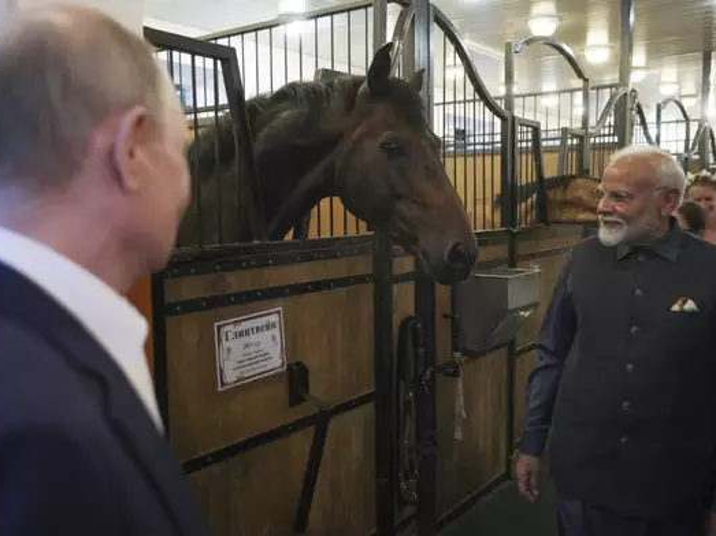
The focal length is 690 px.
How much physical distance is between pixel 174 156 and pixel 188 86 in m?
7.02

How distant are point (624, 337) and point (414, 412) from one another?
1022 millimetres

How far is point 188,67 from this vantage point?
21.4ft

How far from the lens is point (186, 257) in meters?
1.61

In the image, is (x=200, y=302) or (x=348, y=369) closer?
(x=200, y=302)

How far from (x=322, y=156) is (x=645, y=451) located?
3.62ft

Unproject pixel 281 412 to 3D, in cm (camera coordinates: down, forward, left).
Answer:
(40, 193, 22)

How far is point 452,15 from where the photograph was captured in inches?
252

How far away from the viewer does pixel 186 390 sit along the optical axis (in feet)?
5.37

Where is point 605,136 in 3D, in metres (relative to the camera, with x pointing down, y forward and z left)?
(-1.00, 5.30, -1.88)

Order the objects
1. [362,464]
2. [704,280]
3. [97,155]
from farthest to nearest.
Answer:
[362,464]
[704,280]
[97,155]

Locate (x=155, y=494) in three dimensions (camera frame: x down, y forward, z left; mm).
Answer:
(164, 494, 146)

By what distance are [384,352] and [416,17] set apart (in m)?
1.16

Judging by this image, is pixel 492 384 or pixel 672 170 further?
pixel 492 384

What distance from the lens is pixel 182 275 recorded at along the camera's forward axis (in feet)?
5.25

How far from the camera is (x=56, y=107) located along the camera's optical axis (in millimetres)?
485

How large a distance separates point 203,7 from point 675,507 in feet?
17.6

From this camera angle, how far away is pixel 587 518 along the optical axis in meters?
1.74

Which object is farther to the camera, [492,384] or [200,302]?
[492,384]

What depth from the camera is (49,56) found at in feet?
1.59

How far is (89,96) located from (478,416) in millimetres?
2830

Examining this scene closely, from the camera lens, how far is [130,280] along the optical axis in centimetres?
58

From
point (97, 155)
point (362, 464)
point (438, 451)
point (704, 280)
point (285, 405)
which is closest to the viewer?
point (97, 155)
